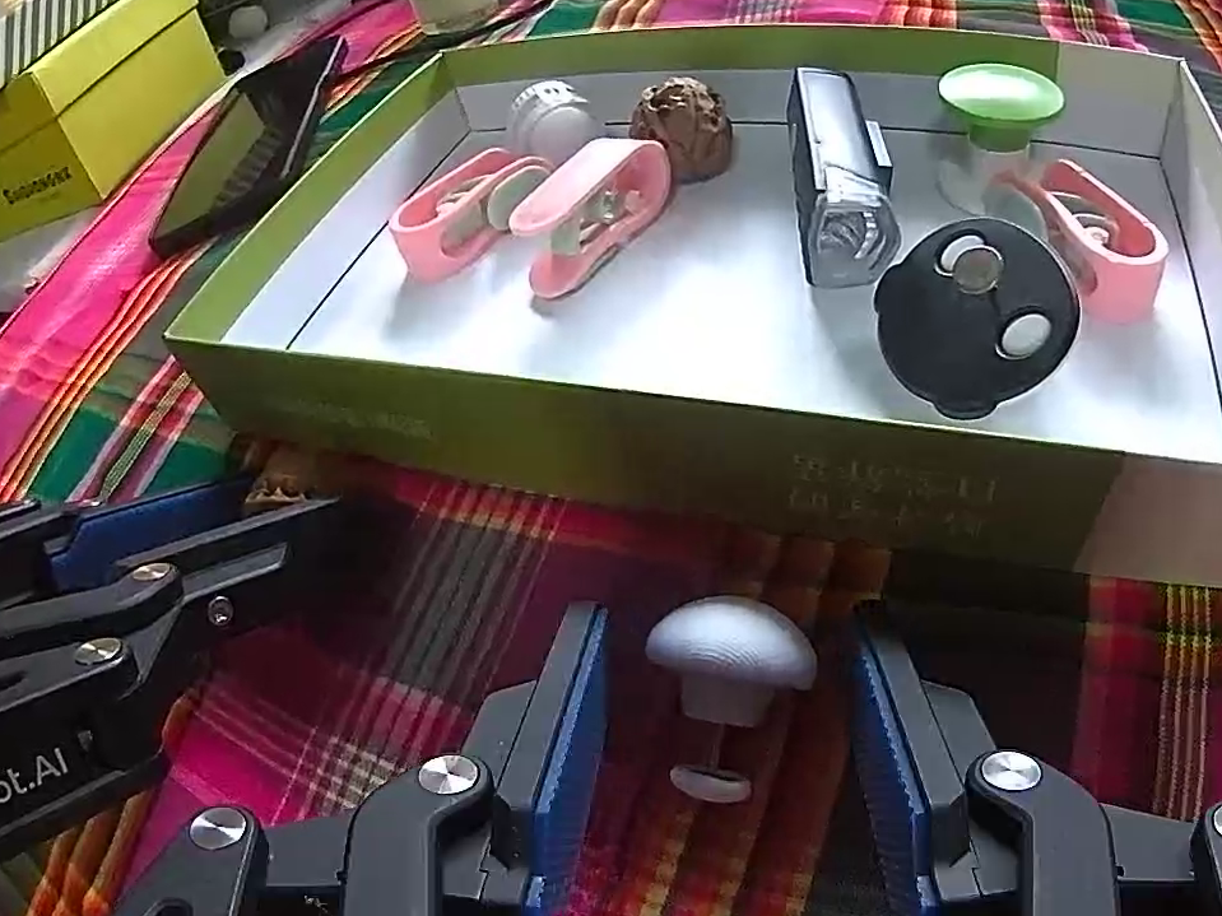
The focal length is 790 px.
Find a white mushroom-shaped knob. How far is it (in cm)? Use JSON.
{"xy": [735, 651], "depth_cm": 10.9}
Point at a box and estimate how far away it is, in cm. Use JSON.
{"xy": [1132, 461], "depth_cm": 10.1}
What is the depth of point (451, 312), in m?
0.20
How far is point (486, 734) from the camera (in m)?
0.09
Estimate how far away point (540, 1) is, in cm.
35.6
